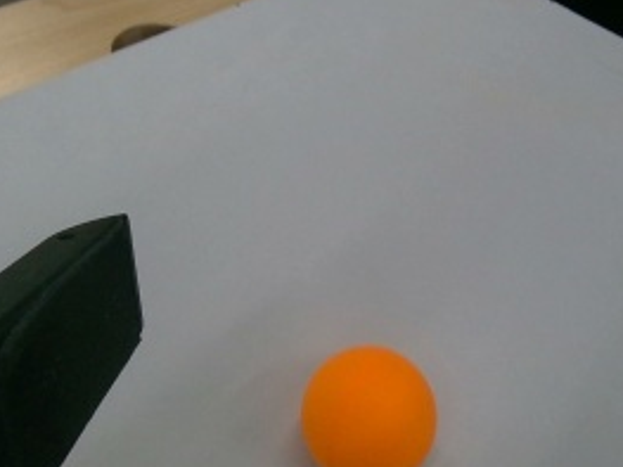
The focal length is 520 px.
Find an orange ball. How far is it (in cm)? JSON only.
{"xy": [368, 408], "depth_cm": 14.0}
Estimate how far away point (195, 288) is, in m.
0.193
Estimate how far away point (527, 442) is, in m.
0.177
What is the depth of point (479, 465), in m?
0.170
